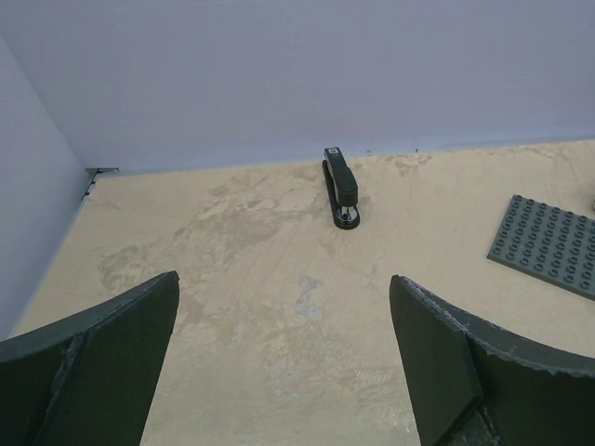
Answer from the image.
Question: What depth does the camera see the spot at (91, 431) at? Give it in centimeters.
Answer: 8.7 centimetres.

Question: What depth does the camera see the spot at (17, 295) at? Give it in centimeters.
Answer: 46.9 centimetres.

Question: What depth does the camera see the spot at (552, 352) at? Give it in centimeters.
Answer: 7.6 centimetres.

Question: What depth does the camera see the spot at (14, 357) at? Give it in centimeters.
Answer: 6.7 centimetres.

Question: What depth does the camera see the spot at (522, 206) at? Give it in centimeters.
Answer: 49.5 centimetres.

